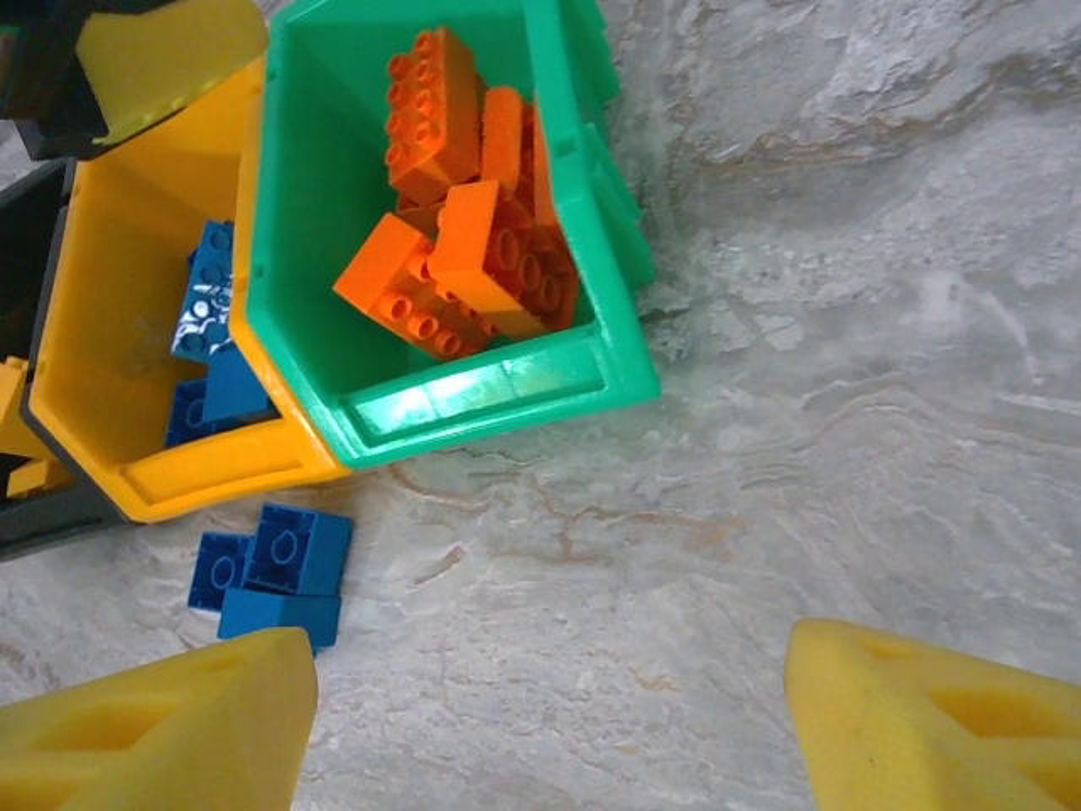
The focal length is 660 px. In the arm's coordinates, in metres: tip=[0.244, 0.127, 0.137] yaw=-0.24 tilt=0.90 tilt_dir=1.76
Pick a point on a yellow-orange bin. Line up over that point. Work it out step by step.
Yellow-orange bin: pixel (171, 465)
Spot straight below the gripper: (742, 650)
Error right in the image ~ -0.210 m
Error up in the image ~ 0.074 m
Image right, in the arm's axes = (cos(yaw), sin(yaw)) = (cos(-0.24), sin(-0.24)) = (0.971, -0.238)
Image up, in the arm's axes = (-sin(yaw), cos(yaw)) = (0.238, 0.971)
Move = error right * image right + error up * image up = -0.210 * (0.971, -0.238) + 0.074 * (0.238, 0.971) = (-0.186, 0.122) m
Goal = tip + move = (0.244, 0.127) + (-0.186, 0.122) = (0.058, 0.249) m
Distance to move = sqrt((-0.186)**2 + 0.122**2) = 0.222 m
Lined up before the move (within 0.02 m)? 0.222 >= 0.02, so no
